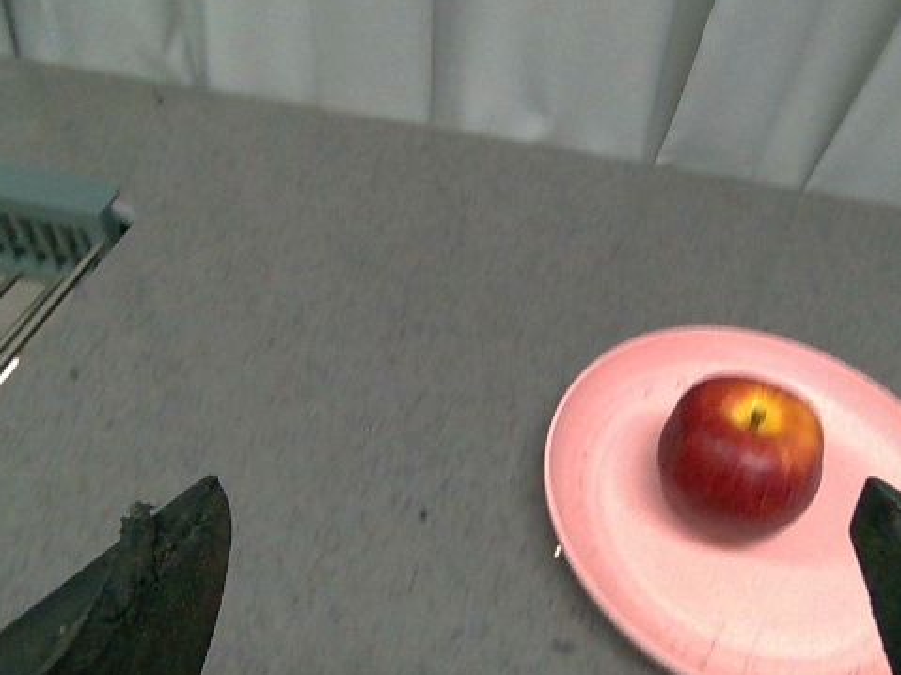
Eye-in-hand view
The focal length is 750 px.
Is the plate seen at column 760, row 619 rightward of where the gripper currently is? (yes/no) yes
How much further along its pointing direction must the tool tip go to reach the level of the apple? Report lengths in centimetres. 19.8
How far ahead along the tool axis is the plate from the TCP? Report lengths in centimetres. 17.1
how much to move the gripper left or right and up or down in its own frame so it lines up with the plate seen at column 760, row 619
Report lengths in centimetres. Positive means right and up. (13.3, -21.9)
